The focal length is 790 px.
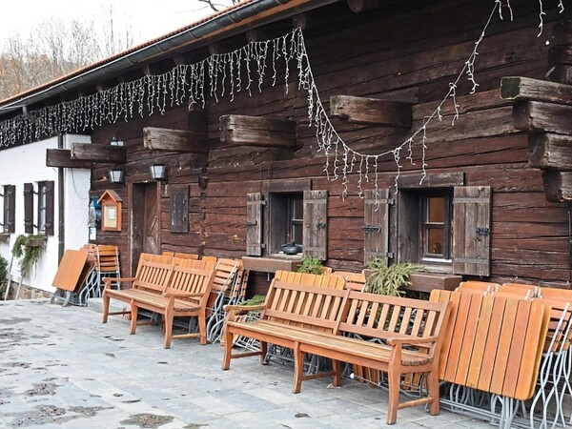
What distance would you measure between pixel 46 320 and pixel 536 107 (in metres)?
7.69

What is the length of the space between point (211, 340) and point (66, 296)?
15.5 feet

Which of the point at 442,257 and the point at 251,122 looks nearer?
the point at 442,257

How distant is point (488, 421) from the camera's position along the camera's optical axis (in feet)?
18.3

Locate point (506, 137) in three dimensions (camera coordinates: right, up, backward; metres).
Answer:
(1.77, 0.62, -6.23)

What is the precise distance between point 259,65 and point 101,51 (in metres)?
20.7

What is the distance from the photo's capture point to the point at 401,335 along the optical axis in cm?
600

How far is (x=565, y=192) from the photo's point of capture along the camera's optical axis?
18.0ft

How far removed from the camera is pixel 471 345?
5609 millimetres

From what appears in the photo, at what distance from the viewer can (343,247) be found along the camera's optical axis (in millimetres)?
7959

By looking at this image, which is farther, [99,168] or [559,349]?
[99,168]

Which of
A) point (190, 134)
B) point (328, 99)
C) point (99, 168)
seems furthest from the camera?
point (99, 168)

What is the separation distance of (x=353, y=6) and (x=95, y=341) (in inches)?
188

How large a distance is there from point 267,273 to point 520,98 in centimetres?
445

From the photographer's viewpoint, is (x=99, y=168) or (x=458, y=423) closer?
(x=458, y=423)

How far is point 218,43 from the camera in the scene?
8491mm

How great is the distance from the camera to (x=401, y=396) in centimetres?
632

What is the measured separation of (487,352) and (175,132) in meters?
5.61

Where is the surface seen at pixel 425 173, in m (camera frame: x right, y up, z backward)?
(1.24, 0.37, -6.95)

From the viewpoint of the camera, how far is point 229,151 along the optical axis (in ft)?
32.8

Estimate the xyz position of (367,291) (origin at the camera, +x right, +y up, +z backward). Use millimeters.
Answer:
(735, -692, -7065)

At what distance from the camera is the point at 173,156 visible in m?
11.3

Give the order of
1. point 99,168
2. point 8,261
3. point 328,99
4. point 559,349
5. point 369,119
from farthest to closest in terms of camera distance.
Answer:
point 8,261 → point 99,168 → point 328,99 → point 369,119 → point 559,349
